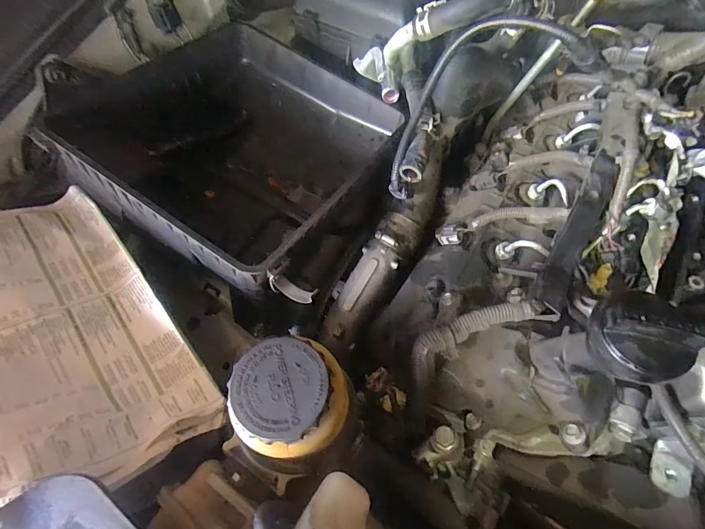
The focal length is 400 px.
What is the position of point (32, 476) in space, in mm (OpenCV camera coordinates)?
(-212, 140, 263)

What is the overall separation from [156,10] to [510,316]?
58.6 cm

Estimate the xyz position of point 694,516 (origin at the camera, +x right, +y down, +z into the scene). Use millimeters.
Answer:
(249, 183, 289)

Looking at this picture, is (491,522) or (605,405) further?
(491,522)

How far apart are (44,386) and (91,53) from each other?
407 millimetres

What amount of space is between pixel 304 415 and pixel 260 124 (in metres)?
0.476

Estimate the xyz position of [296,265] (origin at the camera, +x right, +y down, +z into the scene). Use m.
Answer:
(-0.075, 0.002, 0.526)

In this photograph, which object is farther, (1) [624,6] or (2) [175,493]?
(1) [624,6]

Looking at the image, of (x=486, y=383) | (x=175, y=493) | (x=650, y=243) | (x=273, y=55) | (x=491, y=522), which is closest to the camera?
(x=175, y=493)

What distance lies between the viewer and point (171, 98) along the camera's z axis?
56.7cm

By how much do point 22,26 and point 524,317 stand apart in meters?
0.592

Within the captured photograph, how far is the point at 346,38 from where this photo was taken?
1.796 feet

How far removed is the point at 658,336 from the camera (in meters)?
0.218

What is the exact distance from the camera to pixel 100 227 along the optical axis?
17.41 inches

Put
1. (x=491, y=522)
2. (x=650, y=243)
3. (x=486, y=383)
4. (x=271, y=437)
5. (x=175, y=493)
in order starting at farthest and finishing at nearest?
(x=650, y=243) → (x=491, y=522) → (x=486, y=383) → (x=175, y=493) → (x=271, y=437)

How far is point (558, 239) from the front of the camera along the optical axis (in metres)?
0.375

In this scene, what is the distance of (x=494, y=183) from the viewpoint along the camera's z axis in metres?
0.488

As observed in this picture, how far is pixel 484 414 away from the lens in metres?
0.342

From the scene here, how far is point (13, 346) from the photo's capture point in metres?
0.348

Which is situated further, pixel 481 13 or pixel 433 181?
pixel 433 181

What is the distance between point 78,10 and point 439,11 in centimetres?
42.0

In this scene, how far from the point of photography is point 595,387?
1.007 ft

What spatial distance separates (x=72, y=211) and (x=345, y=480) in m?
0.420
